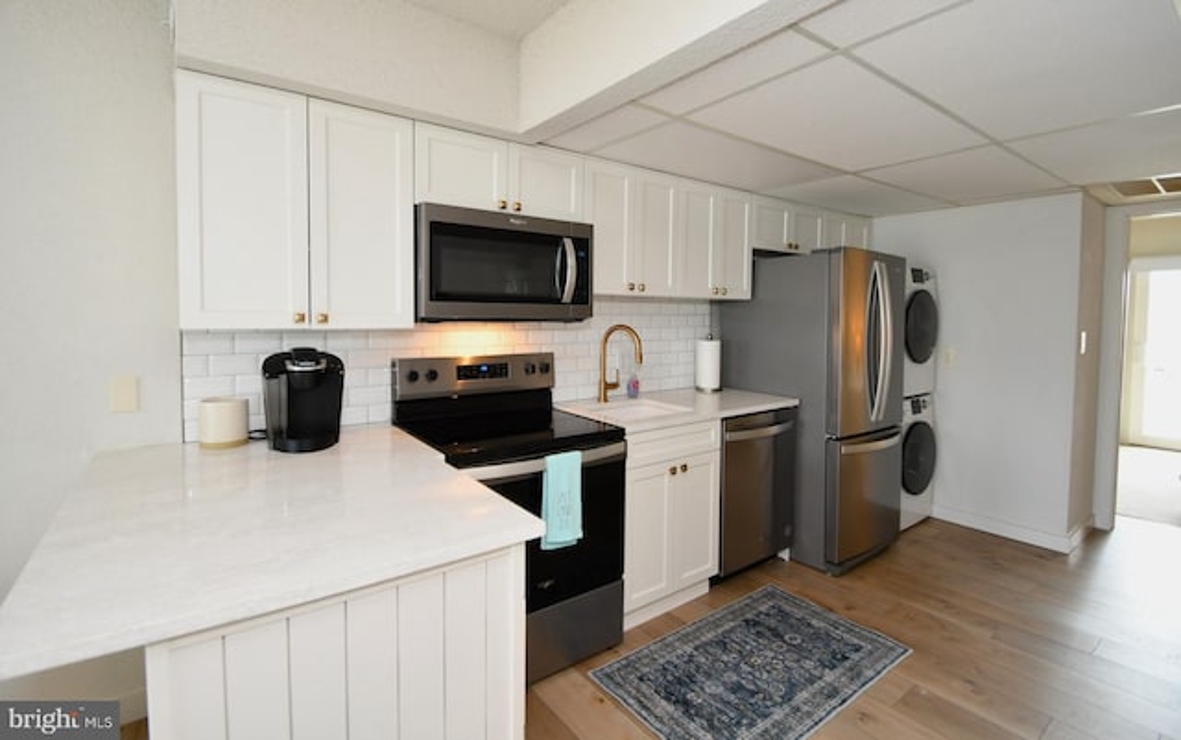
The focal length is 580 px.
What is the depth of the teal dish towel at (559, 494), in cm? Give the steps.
Edges: (562, 452), (562, 547)
Actual size: about 35.1 cm
Size in pixels = 547 - 452 = 95 px
Distance from the camera = focal length * actual size / size in pixels = 580 * 35.1 / 95 = 214.3 cm
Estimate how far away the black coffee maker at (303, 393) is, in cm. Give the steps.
Edges: (303, 347), (303, 452)
Actual size: about 34.9 cm
Size in pixels = 452 - 347 = 105 px
Distance from the camera = focal length * actual size / size in pixels = 580 * 34.9 / 105 = 192.8 cm
